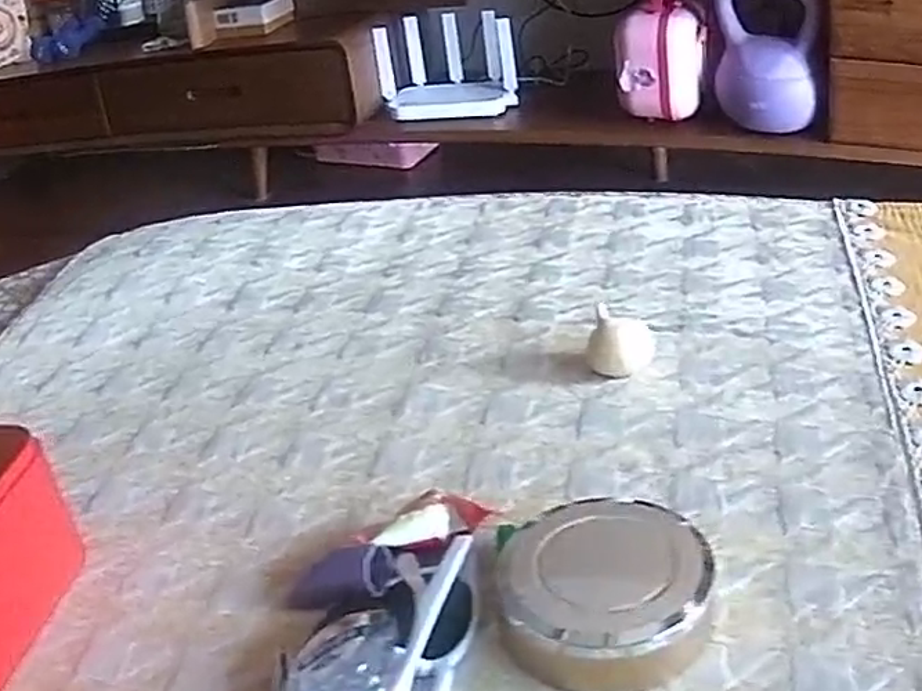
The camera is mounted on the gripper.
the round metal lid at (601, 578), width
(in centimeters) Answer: Best guess: 7.4 centimeters.
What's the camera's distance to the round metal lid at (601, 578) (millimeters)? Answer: It's about 343 millimeters away.
